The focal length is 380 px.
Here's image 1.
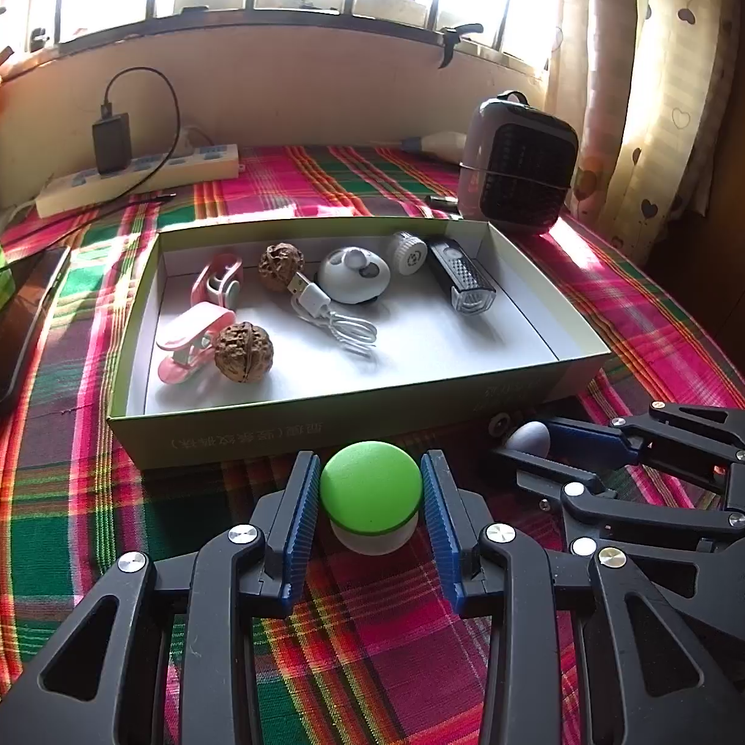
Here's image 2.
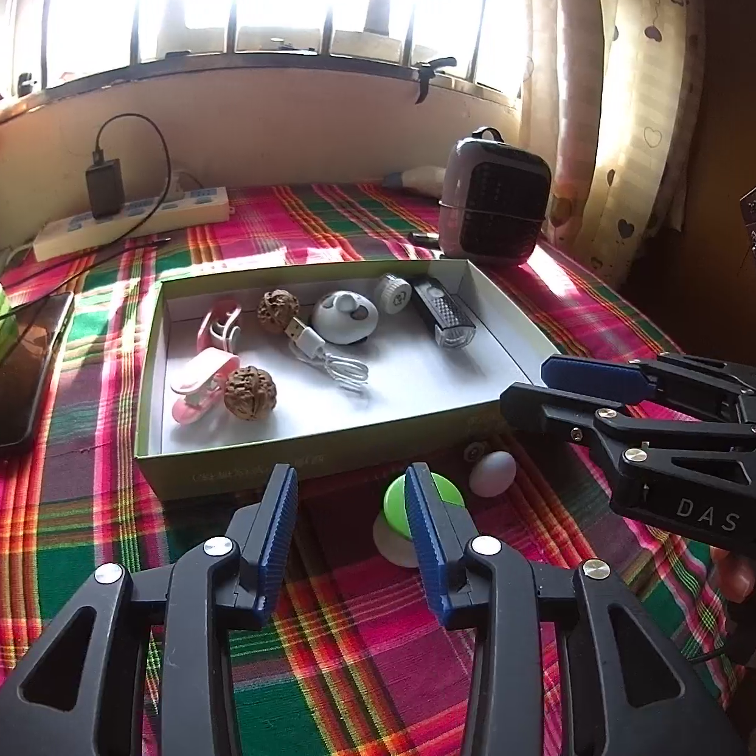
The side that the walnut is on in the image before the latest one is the left.
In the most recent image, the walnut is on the left.
